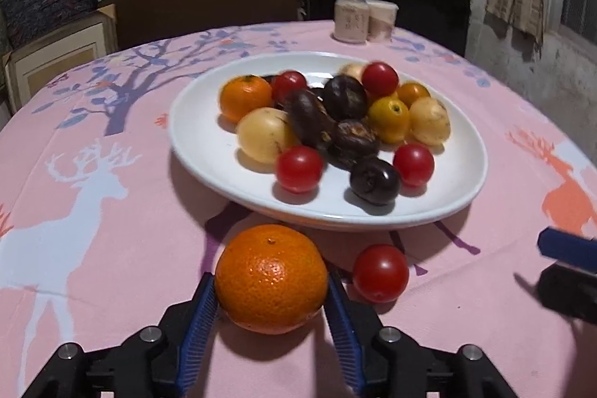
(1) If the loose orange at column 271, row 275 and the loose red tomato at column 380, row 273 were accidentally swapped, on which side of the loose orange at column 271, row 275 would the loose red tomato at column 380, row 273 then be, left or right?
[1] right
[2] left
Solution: 2
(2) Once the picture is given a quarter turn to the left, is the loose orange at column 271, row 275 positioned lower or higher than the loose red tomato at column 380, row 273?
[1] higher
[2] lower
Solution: 2
